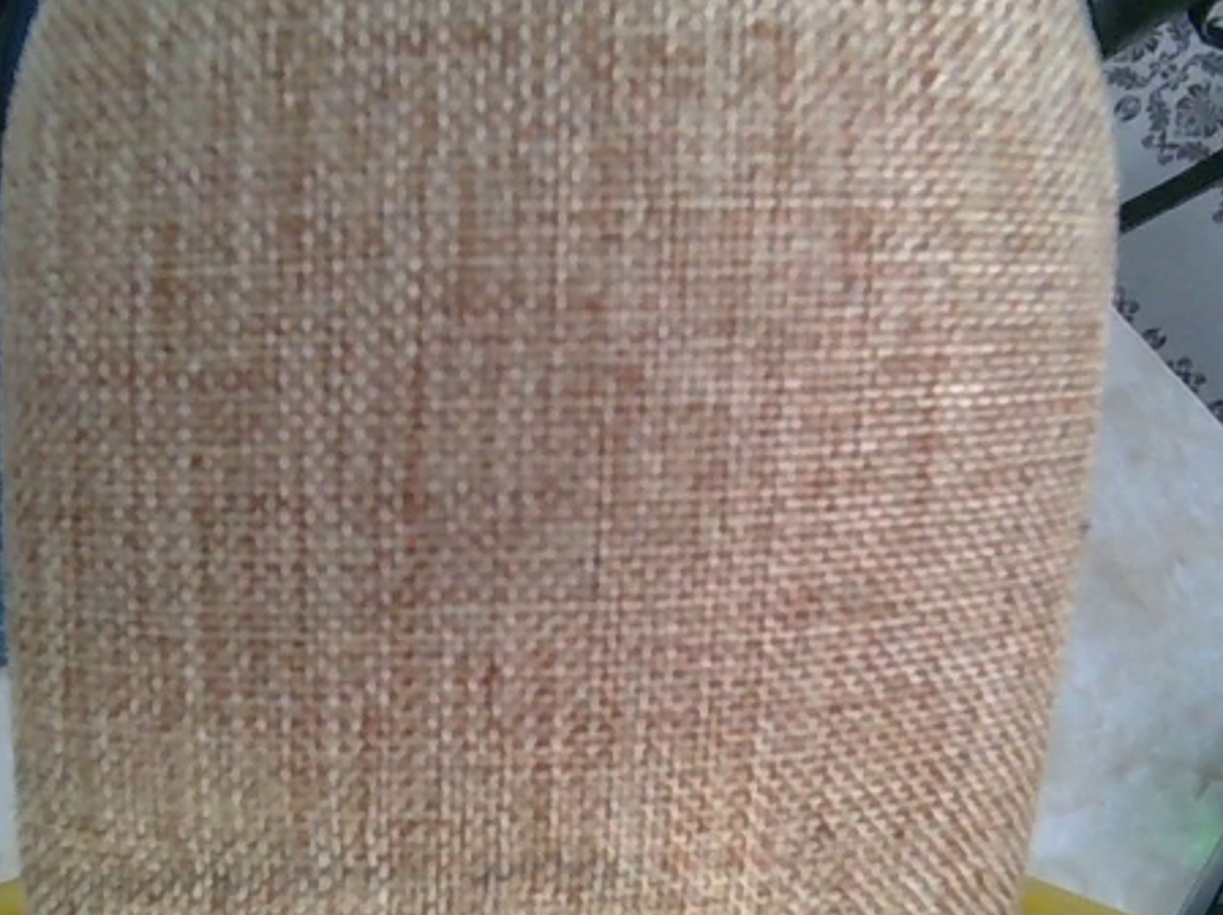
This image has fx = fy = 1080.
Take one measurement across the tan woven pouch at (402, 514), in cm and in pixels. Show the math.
Physical size ≈ 6.1 cm
Edges: (4, 514), (1079, 514)
Apparent size = 1079 - 4 = 1075 px
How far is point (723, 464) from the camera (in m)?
0.054
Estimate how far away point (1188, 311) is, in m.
0.645
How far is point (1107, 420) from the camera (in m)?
0.553
